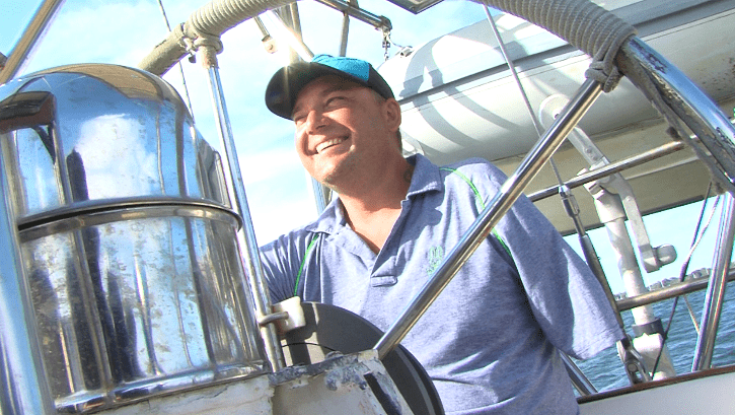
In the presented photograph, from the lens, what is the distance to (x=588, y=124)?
108 inches

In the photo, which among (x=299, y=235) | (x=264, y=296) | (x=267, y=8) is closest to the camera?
(x=264, y=296)

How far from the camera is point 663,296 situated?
159cm

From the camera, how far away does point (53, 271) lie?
1.25ft

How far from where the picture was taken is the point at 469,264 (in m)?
1.15

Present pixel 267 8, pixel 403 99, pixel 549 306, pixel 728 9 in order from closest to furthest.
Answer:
pixel 267 8 < pixel 549 306 < pixel 728 9 < pixel 403 99

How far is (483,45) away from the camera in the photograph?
9.30ft

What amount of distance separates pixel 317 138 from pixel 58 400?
3.63ft

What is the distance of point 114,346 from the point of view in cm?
37

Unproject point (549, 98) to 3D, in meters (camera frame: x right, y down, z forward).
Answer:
(0.78, -0.46, 2.67)

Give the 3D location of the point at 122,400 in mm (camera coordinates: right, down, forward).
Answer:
(-140, 110, 359)

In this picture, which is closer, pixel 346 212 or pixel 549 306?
pixel 549 306

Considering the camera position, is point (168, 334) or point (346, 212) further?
point (346, 212)

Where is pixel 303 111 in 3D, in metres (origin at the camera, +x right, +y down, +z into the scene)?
(-0.15, -0.23, 1.49)

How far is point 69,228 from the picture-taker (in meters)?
0.39

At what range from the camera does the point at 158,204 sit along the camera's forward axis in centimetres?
41

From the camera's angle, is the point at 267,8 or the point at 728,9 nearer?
the point at 267,8

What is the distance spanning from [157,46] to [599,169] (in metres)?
1.40

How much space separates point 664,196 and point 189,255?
10.5 ft

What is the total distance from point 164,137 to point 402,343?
0.79 metres

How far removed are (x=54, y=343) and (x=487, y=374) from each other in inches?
32.5

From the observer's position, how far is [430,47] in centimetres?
306

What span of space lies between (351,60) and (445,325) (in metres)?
0.67
